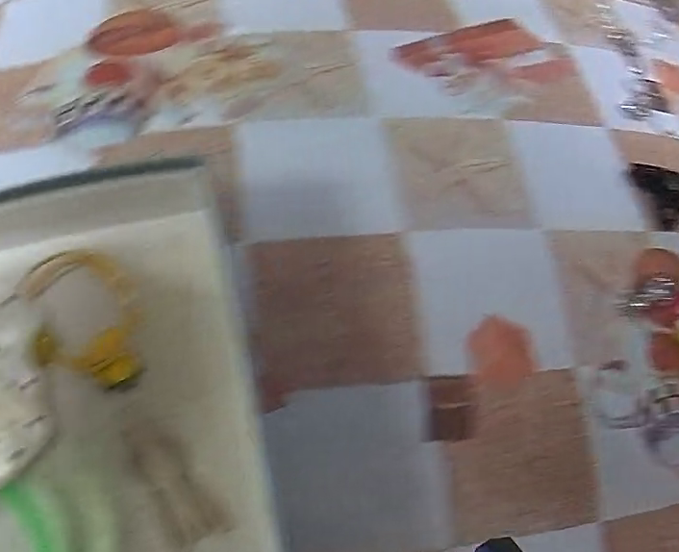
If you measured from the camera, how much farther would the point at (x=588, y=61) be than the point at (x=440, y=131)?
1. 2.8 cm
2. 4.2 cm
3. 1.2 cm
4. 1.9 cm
2.
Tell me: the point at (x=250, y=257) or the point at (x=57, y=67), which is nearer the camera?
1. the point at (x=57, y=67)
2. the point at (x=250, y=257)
2.
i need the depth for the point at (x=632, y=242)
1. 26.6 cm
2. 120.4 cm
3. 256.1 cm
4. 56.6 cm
1.
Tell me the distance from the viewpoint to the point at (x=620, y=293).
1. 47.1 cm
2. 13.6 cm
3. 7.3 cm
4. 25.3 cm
4.
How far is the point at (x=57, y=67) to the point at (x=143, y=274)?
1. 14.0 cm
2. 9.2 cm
1.
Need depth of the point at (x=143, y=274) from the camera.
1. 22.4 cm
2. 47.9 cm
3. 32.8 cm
1.
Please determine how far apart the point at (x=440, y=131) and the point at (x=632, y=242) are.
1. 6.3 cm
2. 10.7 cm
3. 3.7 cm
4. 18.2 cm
2.
